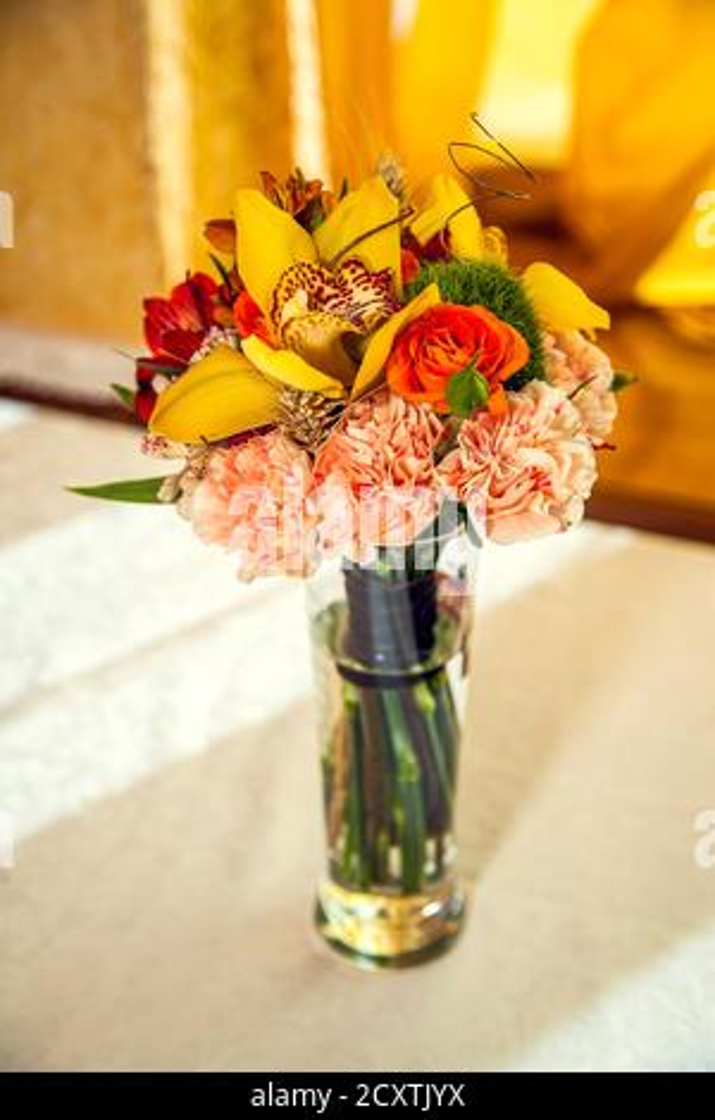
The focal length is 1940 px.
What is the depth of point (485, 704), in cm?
107.1
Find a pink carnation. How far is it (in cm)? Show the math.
Location: (377, 475)
Endpoints: (351, 551), (403, 401)
Size in the image = √((403 - 351)² + (551 - 401)²) = 159 px
Real size ≈ 5.9 cm
Distance = focal length × real size / size in the image = 1940 × 5.9 / 159 = 72.0 cm
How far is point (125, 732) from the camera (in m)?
1.049
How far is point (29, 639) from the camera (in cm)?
114.6
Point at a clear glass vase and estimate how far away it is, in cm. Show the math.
Location: (389, 747)
Endpoints: (384, 966), (403, 551)
Size in the image = √((403 - 384)² + (966 - 551)²) = 415 px
Real size ≈ 18.1 cm
Distance = focal length × real size / size in the image = 1940 × 18.1 / 415 = 84.6 cm
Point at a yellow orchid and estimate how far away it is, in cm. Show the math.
Location: (301, 315)
Endpoints: (187, 442), (396, 201)
Size in the image = √((396 - 187)² + (442 - 201)²) = 319 px
Real size ≈ 12.2 cm
Distance = focal length × real size / size in the image = 1940 × 12.2 / 319 = 74.2 cm
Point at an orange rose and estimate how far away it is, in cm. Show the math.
Location: (454, 353)
Endpoints: (387, 365), (525, 341)
Size in the image = √((525 - 387)² + (365 - 341)²) = 140 px
Real size ≈ 5.1 cm
Distance = focal length × real size / size in the image = 1940 × 5.1 / 140 = 70.7 cm
